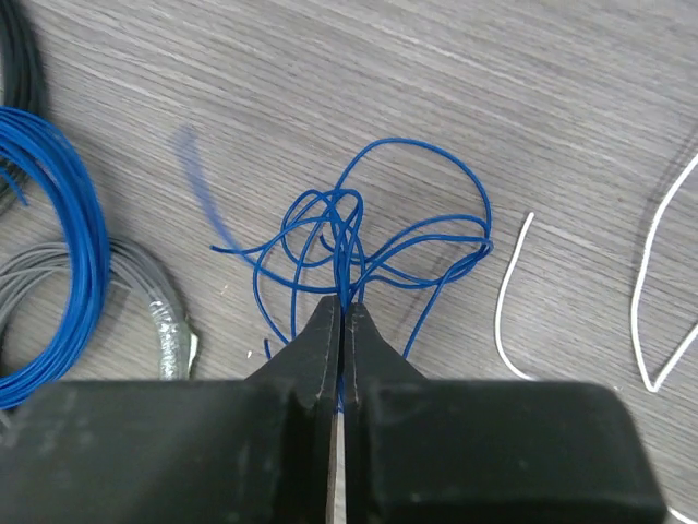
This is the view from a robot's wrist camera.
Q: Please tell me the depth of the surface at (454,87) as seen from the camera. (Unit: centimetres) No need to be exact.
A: Approximately 18cm.
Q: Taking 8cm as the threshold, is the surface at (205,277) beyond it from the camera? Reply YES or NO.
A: YES
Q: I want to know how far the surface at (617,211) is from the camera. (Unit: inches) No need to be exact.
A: The camera is 7in from the surface at (617,211).
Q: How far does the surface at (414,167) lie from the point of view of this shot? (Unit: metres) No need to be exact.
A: Maybe 0.19m.
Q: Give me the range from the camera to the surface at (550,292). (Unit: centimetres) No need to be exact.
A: I'd estimate 18cm.
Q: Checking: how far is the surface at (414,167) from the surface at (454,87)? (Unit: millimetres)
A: About 38mm apart.
